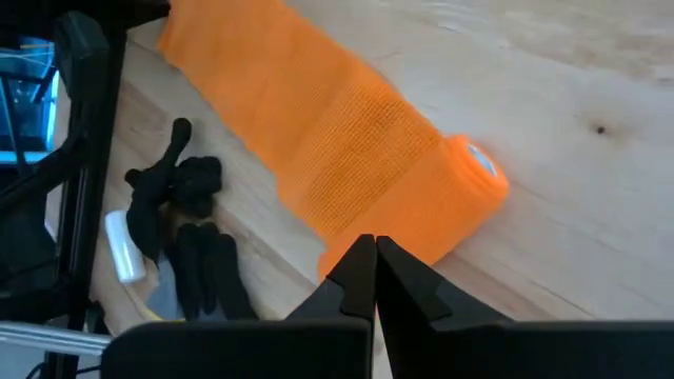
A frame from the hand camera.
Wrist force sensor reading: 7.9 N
**Tell which is farther away: the spot at column 72, row 245 or the point located at column 453, row 200.**
The spot at column 72, row 245.

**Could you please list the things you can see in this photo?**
I can see a partly unrolled orange wrap, a pair of dark gloves, a white cylindrical object, some black equipment and the dark gripper, all on or around a wooden surface.

**Estimate depth: the spot at column 206, row 272. (Unit: inches) Roughly is fine.**
11 inches.

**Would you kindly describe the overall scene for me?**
A strip of bright orange material lies partly unrolled across a pale wooden surface, with its rolled end near the middle of the view. To the left are dark gloves and a white cylindrical object, beside a black frame with a bluish glow behind it. The dark jaws of the gripper reach in from the bottom edge.

**The spot at column 636, row 55 — depth (inches)? Roughly is fine.**
5 inches.

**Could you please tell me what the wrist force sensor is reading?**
It reads 7.9 N.

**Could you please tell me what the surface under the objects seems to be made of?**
It seems to be made of light-coloured wood, with visible grain and a knot.

**how far is the point located at column 453, row 200 from the spot at column 123, row 364 in real life
(Unit: inches) Roughly is fine.**
6 inches.

